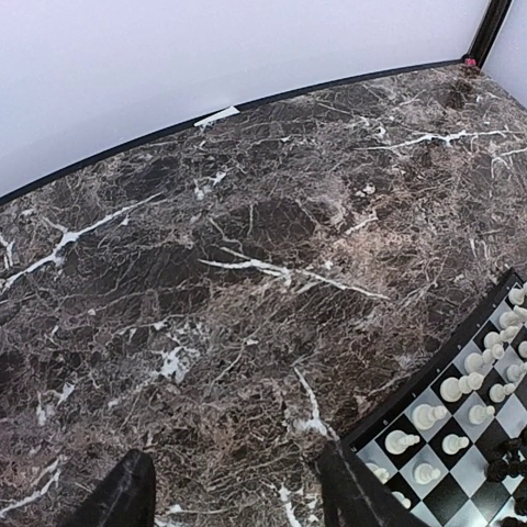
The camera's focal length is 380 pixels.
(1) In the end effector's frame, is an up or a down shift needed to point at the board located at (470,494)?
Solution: down
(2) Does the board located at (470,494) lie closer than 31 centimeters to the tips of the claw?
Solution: yes
